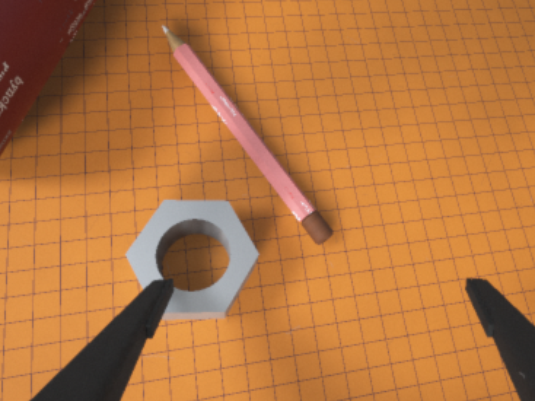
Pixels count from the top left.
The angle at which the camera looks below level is 71°.
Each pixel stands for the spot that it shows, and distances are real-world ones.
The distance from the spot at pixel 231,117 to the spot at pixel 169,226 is 5.5 centimeters.
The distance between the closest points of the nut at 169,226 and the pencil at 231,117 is 2.1 centimeters.
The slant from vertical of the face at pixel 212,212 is 89°.
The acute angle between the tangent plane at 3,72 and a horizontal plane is 72°.
